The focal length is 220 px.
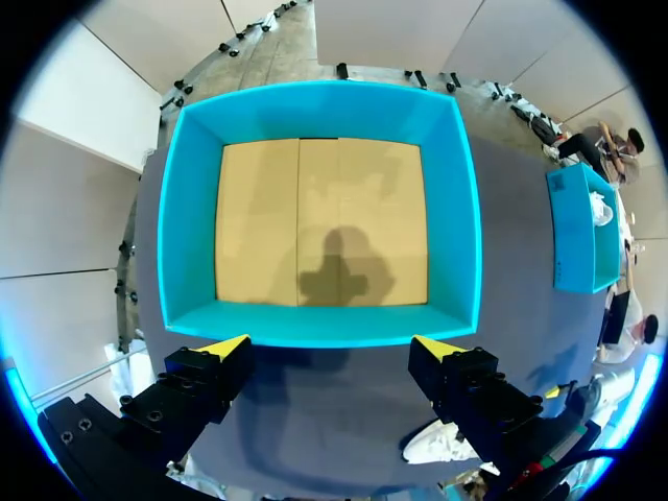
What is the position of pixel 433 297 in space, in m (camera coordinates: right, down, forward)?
(0.160, 0.067, 0.320)

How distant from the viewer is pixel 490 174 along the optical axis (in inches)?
13.56

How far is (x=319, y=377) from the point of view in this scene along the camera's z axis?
13.58 inches

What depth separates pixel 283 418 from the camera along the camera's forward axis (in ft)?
1.135

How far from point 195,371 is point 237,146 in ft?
1.255

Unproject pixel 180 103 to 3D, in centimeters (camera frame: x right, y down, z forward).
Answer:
(-112.4, -112.1, 103.9)

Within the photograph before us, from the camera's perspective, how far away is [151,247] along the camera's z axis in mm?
341

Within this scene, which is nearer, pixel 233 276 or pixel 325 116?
pixel 325 116

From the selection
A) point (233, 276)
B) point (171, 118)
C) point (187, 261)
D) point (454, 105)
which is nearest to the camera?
point (454, 105)

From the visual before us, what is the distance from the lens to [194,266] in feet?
0.902

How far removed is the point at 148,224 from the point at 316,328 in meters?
0.408

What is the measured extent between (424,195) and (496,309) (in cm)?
27.4

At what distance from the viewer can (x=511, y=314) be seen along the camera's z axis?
347mm

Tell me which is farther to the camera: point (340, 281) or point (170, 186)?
point (340, 281)

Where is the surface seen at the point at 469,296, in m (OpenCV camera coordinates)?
(0.158, 0.048, 0.218)

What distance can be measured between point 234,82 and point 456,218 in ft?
5.517

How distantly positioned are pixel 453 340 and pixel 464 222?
0.792 ft

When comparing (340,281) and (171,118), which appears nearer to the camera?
(340,281)

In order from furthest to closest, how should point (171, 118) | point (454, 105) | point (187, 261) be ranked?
1. point (171, 118)
2. point (187, 261)
3. point (454, 105)

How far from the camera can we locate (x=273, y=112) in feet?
0.838

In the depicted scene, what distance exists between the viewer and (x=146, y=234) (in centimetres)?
34.1

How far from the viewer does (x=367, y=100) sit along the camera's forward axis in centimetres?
23.3

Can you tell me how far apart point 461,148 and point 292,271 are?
29.6cm
